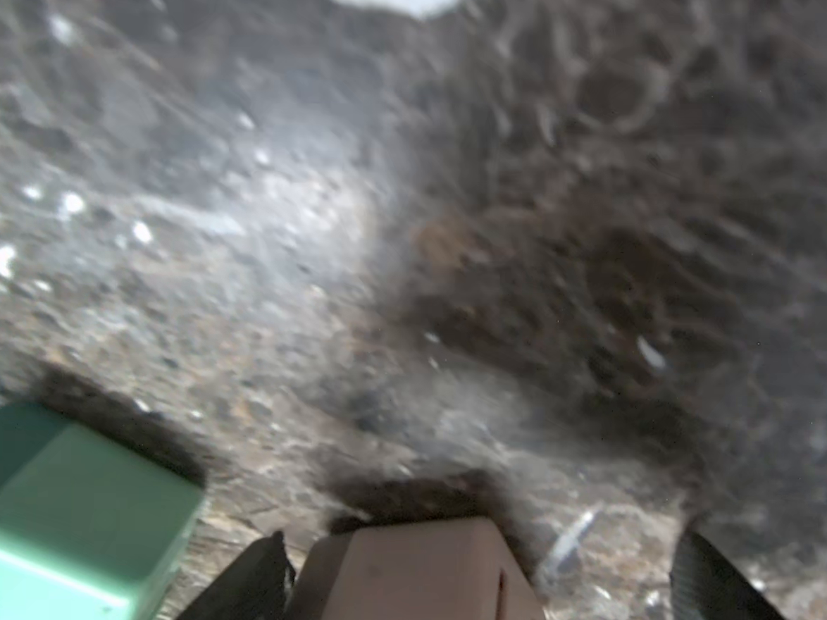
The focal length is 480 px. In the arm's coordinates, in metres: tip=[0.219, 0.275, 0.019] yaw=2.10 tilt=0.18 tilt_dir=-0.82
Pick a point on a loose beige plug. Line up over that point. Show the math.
Loose beige plug: pixel (416, 608)
Going straight down, the gripper lands at: (473, 555)
Offset right in the image ≈ -0.009 m
Offset up in the image ≈ 0.001 m
Image right, in the arm's axes = (cos(yaw), sin(yaw)) = (cos(2.10), sin(2.10)) = (-0.505, 0.863)
Image up, in the arm's axes = (-sin(yaw), cos(yaw)) = (-0.863, -0.505)
Move = offset right × image right + offset up × image up = -0.009 × (-0.505, 0.863) + 0.001 × (-0.863, -0.505) = (0.004, -0.008) m
New position = tip + move = (0.219, 0.275) + (0.004, -0.008) = (0.223, 0.267) m
Length of the move = √(0.004² + (-0.008)²) = 0.009 m
Lined up to begin with (within 0.02 m)? 0.009 < 0.02, so yes
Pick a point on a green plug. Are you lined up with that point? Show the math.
Green plug: pixel (43, 527)
Going straight down, the gripper lands at: (473, 555)
Offset right in the image ≈ -0.079 m
Offset up in the image ≈ 0.010 m
Image right, in the arm's axes = (cos(yaw), sin(yaw)) = (cos(2.10), sin(2.10)) = (-0.505, 0.863)
Image up, in the arm's axes = (-sin(yaw), cos(yaw)) = (-0.863, -0.505)
Move = offset right × image right + offset up × image up = -0.079 × (-0.505, 0.863) + 0.010 × (-0.863, -0.505) = (0.031, -0.073) m
New position = tip + move = (0.219, 0.275) + (0.031, -0.073) = (0.250, 0.202) m
Length of the move = √(0.031² + (-0.073)²) = 0.079 m
Lined up (within 0.02 m)? 0.079 ≥ 0.02, so no
